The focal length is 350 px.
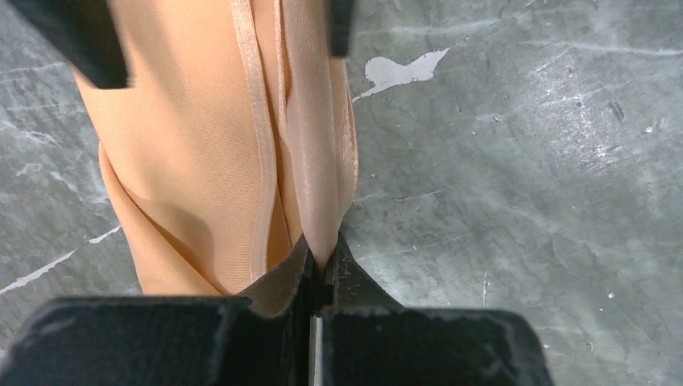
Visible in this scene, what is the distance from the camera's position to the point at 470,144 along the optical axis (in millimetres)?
145

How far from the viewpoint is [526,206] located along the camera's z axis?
0.481 ft

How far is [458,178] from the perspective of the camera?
0.150 metres

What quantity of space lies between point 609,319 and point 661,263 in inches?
1.24

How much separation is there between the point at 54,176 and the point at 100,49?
15.1 centimetres

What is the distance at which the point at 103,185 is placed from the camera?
0.187 metres

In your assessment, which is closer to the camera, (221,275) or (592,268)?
(592,268)

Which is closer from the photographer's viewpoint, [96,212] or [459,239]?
[459,239]

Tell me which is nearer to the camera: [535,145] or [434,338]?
[434,338]

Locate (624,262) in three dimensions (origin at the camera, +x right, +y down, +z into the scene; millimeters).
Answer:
(119, 28, 144)

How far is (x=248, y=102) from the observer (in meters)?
0.154

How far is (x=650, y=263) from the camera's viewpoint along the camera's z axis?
0.142 metres

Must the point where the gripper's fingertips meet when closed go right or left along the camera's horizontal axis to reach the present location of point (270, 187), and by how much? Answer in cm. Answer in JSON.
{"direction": "left", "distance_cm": 2.6}

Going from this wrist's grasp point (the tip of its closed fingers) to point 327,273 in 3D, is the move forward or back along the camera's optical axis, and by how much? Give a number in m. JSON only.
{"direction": "back", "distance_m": 0.053}

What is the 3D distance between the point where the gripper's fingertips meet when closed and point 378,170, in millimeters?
37

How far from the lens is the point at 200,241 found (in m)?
0.174

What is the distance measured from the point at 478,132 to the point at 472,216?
0.120ft

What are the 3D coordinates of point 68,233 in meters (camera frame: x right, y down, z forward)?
(-0.158, 0.022, 0.200)

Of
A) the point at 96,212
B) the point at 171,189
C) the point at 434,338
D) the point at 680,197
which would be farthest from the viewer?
the point at 96,212

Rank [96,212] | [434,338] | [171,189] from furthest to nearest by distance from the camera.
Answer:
1. [96,212]
2. [171,189]
3. [434,338]

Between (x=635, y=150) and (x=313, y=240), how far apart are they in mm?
129

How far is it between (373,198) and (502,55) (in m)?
0.078

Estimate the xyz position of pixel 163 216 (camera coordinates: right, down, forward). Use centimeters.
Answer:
(-8.9, 1.1, 17.5)

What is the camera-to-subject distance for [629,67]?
0.128 metres

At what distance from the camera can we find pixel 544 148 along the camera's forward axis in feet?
0.460

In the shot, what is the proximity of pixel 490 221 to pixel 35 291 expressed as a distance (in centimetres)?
27.0

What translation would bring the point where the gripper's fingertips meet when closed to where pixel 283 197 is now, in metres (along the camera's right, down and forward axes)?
(-0.020, -0.016, 0.011)
